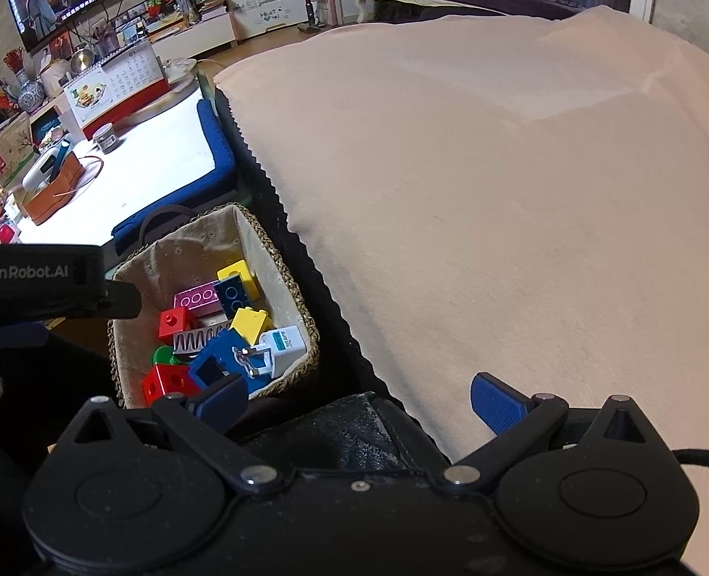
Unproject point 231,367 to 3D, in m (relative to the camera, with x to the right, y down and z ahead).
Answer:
(-0.099, 0.064, 0.262)

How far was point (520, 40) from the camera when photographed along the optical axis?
1.598ft

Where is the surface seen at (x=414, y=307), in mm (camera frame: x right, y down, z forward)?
(37, 12, 211)

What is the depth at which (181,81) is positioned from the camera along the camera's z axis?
0.712 metres

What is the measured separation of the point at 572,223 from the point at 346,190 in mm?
176

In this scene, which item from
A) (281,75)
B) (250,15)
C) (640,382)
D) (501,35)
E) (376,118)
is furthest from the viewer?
(250,15)

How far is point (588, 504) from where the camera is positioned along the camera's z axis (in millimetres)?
40

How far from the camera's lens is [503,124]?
27.8cm

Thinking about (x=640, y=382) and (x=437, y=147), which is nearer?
(x=640, y=382)

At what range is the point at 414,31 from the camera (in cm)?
54.9

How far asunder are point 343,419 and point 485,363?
89 millimetres

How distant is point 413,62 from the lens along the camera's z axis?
41.6 cm

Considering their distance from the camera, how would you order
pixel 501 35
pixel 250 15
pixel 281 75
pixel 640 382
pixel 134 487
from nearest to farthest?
pixel 134 487, pixel 640 382, pixel 281 75, pixel 501 35, pixel 250 15

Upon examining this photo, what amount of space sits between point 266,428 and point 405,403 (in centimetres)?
9.8

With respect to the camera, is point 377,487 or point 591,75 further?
point 591,75

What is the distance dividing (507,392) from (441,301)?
0.108 metres

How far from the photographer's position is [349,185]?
10.82 inches

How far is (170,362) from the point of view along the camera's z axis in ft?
1.047

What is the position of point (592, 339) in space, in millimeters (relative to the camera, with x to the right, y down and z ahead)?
(134, 29, 161)

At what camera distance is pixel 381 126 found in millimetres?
309

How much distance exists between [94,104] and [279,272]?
2.438 ft

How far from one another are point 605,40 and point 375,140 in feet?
1.907
